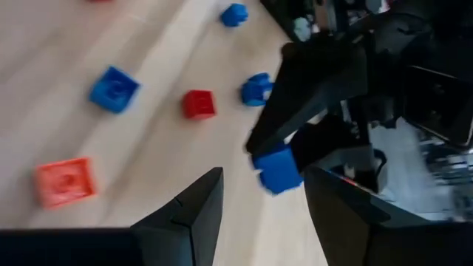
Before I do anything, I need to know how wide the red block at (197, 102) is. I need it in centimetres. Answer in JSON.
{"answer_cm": 3.8}
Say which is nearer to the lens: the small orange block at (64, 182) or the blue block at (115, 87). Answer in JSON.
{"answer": "small orange block"}
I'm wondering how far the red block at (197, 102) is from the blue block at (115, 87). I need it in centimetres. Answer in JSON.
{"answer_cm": 9.3}
